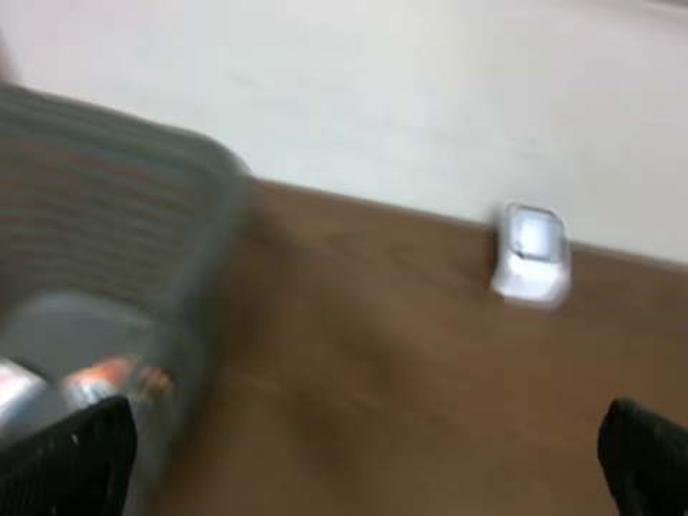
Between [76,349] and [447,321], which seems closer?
[76,349]

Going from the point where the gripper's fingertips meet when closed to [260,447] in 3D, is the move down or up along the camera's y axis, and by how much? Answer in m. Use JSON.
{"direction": "down", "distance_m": 0.167}

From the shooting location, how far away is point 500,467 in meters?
0.508

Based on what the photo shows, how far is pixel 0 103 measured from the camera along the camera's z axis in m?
0.381

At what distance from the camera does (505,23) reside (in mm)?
528

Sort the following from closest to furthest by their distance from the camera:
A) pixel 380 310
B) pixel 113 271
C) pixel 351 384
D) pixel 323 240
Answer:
pixel 113 271 < pixel 351 384 < pixel 380 310 < pixel 323 240

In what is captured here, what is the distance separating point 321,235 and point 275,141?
0.504 ft

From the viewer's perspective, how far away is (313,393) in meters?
0.540

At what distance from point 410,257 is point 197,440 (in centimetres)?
37.4

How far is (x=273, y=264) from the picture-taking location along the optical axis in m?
0.653

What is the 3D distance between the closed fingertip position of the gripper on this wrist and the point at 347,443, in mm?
446

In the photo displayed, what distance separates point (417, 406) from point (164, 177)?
369mm

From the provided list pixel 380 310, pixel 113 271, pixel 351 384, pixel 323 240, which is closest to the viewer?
pixel 113 271

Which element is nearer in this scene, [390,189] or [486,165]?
[486,165]

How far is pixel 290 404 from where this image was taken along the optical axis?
0.528 m

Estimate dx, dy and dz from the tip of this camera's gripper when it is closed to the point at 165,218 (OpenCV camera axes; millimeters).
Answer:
(-163, -69, 328)

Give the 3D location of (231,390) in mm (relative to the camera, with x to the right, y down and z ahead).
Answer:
(-126, 150, 532)

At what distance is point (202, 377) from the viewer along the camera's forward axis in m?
0.535

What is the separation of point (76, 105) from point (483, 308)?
20.66 inches

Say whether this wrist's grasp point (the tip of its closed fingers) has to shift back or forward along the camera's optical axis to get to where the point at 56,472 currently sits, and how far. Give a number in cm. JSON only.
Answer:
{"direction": "back", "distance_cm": 2.1}

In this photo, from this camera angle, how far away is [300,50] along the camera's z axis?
586 millimetres

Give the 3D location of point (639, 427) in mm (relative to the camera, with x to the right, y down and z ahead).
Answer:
(52, 30, 79)

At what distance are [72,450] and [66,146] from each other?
380mm

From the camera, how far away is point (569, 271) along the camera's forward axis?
70.9 centimetres

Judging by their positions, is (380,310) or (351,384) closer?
(351,384)

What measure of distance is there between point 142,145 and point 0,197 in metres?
0.161

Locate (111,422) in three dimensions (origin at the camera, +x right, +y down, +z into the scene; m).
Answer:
(-0.043, 0.031, 0.089)
